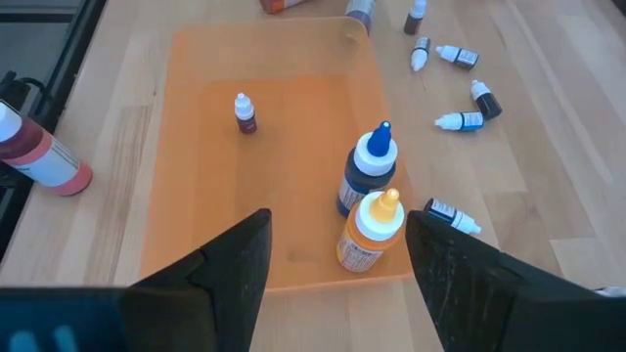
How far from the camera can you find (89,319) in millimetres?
35

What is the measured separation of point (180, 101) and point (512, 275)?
0.305m

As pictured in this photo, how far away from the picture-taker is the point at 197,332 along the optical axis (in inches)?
1.97

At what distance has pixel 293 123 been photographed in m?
0.334

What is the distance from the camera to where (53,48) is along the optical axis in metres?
0.370

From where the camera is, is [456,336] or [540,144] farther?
[540,144]

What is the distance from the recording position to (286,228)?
0.281 meters

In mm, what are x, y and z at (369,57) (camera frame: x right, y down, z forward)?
(56, -119, 318)

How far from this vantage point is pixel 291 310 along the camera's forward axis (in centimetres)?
25.0

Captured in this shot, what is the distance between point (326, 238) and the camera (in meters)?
0.278

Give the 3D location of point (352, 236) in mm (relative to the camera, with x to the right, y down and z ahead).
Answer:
(26, 39, 208)

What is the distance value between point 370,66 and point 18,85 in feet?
1.126

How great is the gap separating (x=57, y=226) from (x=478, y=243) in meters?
0.330

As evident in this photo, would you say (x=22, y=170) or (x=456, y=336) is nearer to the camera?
(x=456, y=336)

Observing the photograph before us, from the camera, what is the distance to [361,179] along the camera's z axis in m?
0.220

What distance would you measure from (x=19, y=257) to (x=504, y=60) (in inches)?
21.35
